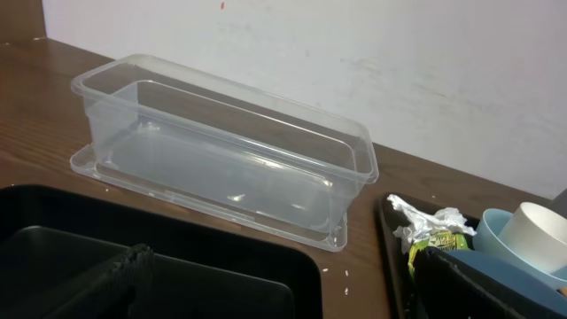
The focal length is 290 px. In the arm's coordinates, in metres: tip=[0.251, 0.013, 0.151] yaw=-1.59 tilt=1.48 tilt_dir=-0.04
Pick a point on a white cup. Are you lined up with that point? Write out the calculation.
White cup: at (532, 235)
Spot straight below the gripper: below the picture
Offset right in the picture ~ 0.326 m
Offset up in the picture ~ 0.175 m
Picture right, in the arm's axes = (cos(yaw), sin(yaw)) = (cos(-1.59), sin(-1.59)) = (-0.019, -1.000)
Picture up, in the arm's axes = (-sin(yaw), cos(yaw)) = (1.000, -0.019)
Move = offset right * picture right + offset up * picture up = 0.326 * (-0.019, -1.000) + 0.175 * (1.000, -0.019) = (0.169, -0.329) m
Target = tip + move = (0.251, 0.013) + (0.169, -0.329) = (0.420, -0.316) m
Distance to move = sqrt(0.169**2 + (-0.329)**2) = 0.370 m
Lined up (within 0.02 m)? 0.370 >= 0.02, so no
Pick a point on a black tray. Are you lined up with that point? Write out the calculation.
Black tray: at (233, 276)
Spot straight below the gripper: below the picture
Offset right in the picture ~ -0.003 m
Offset up in the picture ~ 0.106 m
Picture right, in the arm's axes = (cos(yaw), sin(yaw)) = (cos(-1.59), sin(-1.59)) = (-0.019, -1.000)
Picture up, in the arm's axes = (-sin(yaw), cos(yaw)) = (1.000, -0.019)
Move = offset right * picture right + offset up * picture up = -0.003 * (-0.019, -1.000) + 0.106 * (1.000, -0.019) = (0.106, 0.001) m
Target = tip + move = (0.251, 0.013) + (0.106, 0.001) = (0.357, 0.014) m
Distance to move = sqrt(0.106**2 + 0.001**2) = 0.106 m
Lined up (within 0.02 m)? 0.106 >= 0.02, so no
